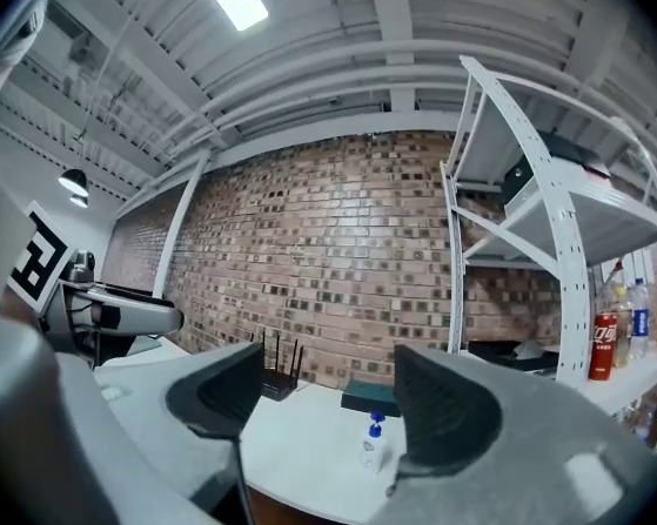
How far is the spot at pixel (243, 109) from where the picture was taken, in cm? A rough figure will do. Leave out the unit. -> 109
Using depth, how far is the spot at pixel (243, 109) from the spot at pixel (205, 345), in cm? A rough figure will do. Leave out the unit. -> 184
Can you see whether the spot at pixel (321, 132) or the spot at pixel (275, 282) is farther from the camera? -> spot at pixel (321, 132)
What is the distance between the camera and the spot at pixel (288, 136), in cm? A rough figure will do. Leave out the unit. -> 132
